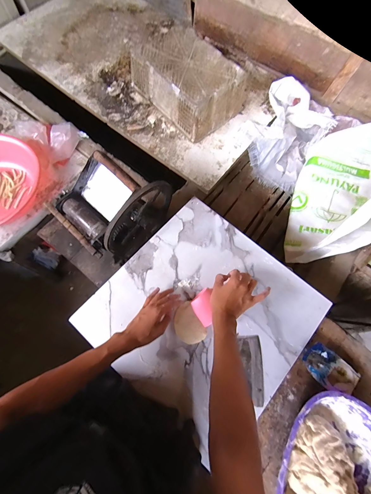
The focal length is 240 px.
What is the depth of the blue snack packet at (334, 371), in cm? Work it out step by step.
Endpoints: (305, 350), (353, 391)
Actual span ~ 15.5 cm
Span in the image = sqrt((353 - 305)**2 + (391 - 350)**2) = 63 px
Distance from the camera = focal length * actual span / span in the image = 240 * 15.5 / 63 = 59.0 cm
